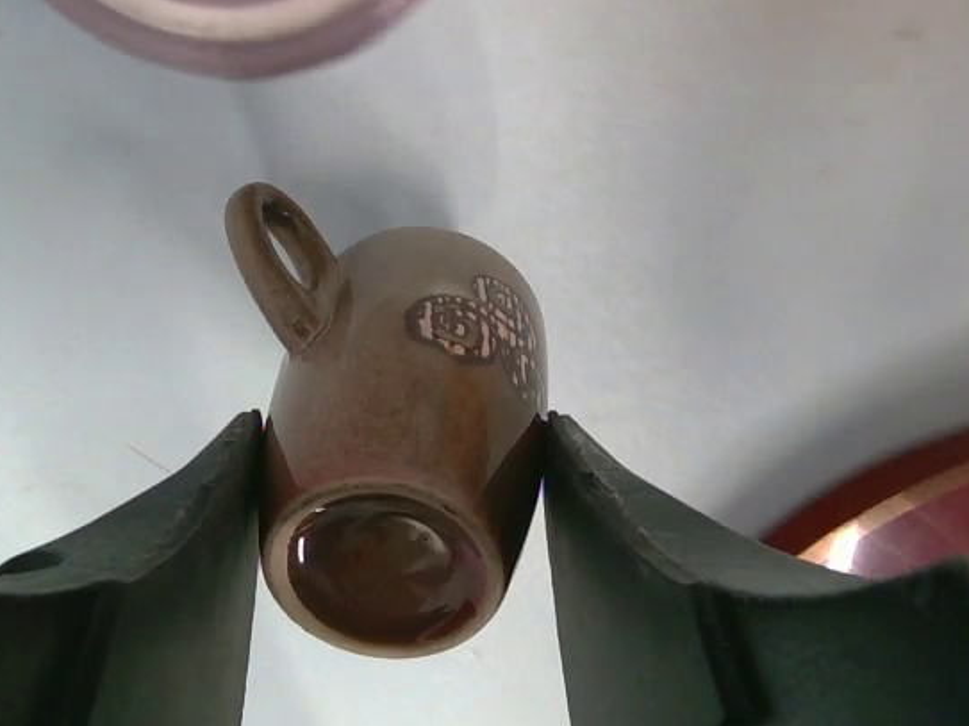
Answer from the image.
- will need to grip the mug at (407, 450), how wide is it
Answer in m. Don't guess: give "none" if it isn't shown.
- 0.055 metres
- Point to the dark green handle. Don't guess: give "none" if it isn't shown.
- none
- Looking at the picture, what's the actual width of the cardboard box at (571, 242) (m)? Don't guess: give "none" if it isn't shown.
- none
